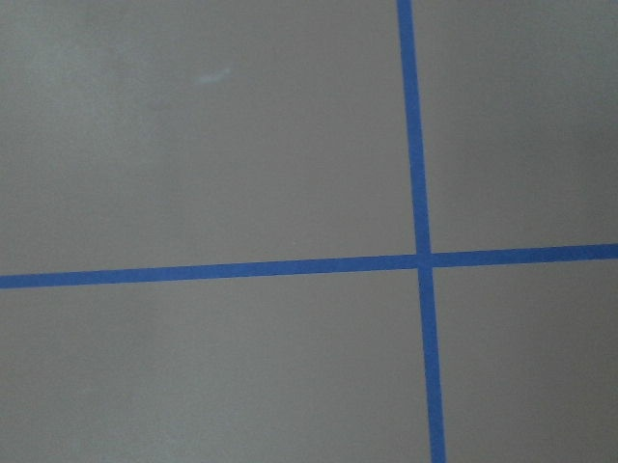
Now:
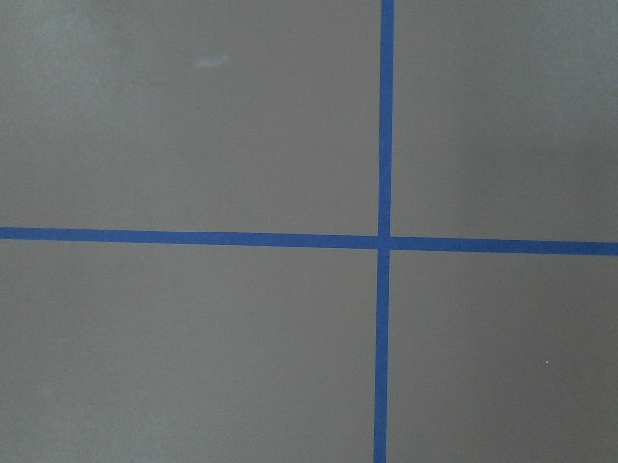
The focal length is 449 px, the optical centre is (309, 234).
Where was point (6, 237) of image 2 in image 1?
[18, 287]
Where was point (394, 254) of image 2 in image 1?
[437, 272]
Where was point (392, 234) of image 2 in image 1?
[433, 251]
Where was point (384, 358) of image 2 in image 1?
[435, 389]
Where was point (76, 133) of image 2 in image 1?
[79, 170]
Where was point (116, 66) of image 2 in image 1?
[113, 92]
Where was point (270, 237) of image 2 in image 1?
[296, 265]
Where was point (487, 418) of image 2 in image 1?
[558, 449]
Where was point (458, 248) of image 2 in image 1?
[510, 260]
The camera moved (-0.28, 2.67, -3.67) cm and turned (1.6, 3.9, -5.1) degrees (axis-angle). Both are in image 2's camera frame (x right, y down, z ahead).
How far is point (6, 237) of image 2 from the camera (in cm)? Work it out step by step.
Same point in image 1: (18, 287)
Lens distortion: small
With the camera's turn undone = (18, 287) rotated by (-1.6, -3.9, 5.1) degrees = (-33, 274)
Shift in x = -33 - 6 = -39 px
Pixels from centre = -33 - 309 = -342 px
Depth = (focal length * move right - pixels from centre * move ahead) / shift = (449 * (-0.28) - (-342) * (-3.67)) / (-39) = (-125.72 - 1255.14) / (-39) = -1380.86 / (-39) = 35.4 cm
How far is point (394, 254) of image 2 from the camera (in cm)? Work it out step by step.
Same point in image 1: (437, 272)
Lens distortion: small
With the camera's turn undone = (437, 272) rotated by (-1.6, -3.9, 5.1) degrees = (401, 294)
Shift in y = 294 - 254 = 40 px
Pixels from centre = 294 - 234 = 60 px
Depth = (focal length * move down - pixels from centre * move ahead) / shift = (449 * 2.67 - 60 * (-3.67)) / 40 = (1198.83 - (-220.2)) / 40 = 1419.03 / 40 = 35.5 cm
